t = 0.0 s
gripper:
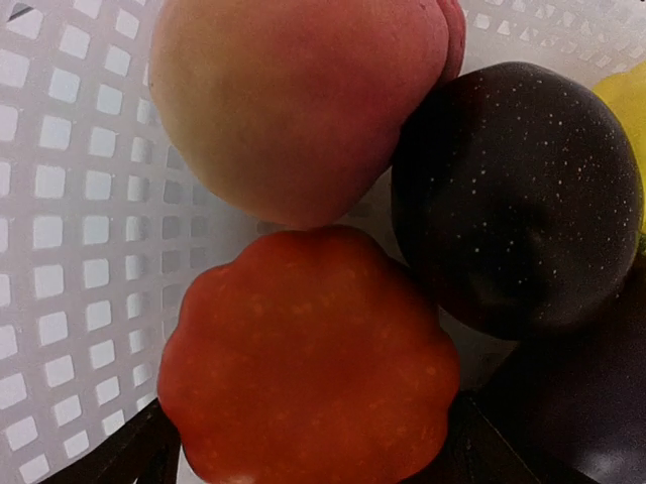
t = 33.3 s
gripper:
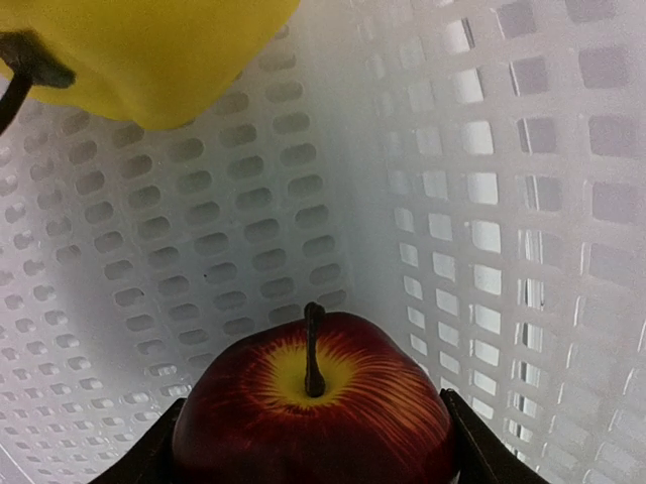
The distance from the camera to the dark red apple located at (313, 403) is 69 mm.
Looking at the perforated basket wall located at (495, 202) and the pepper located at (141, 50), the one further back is the perforated basket wall.
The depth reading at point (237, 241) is 106 mm.
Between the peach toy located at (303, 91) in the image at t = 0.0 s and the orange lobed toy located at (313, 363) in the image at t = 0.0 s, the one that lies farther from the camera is the orange lobed toy.
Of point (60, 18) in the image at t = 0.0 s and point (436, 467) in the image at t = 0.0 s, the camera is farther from point (436, 467) in the image at t = 0.0 s.
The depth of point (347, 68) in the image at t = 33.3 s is 93 mm.
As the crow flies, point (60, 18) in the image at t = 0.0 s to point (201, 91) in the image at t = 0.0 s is 52 mm.
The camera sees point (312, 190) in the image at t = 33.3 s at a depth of 107 mm.
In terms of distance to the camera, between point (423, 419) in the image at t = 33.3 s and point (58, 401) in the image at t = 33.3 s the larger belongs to point (58, 401) in the image at t = 33.3 s.
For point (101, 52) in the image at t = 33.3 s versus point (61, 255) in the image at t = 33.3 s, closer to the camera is point (101, 52) in the image at t = 33.3 s.
